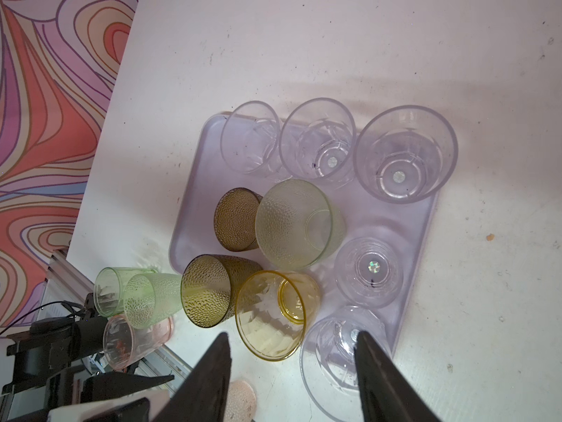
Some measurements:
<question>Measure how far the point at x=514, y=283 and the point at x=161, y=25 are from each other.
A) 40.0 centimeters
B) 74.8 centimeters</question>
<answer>B)</answer>
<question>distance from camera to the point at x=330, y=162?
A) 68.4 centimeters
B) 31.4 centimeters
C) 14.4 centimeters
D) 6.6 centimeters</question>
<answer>B)</answer>
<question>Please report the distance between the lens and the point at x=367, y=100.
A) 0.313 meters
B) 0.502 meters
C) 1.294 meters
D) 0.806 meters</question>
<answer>A)</answer>
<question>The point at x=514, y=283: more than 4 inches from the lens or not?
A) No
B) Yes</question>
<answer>B)</answer>
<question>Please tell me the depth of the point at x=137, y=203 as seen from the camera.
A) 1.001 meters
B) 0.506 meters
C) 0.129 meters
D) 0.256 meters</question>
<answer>B)</answer>
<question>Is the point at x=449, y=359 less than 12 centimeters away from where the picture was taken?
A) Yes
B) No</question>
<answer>B)</answer>
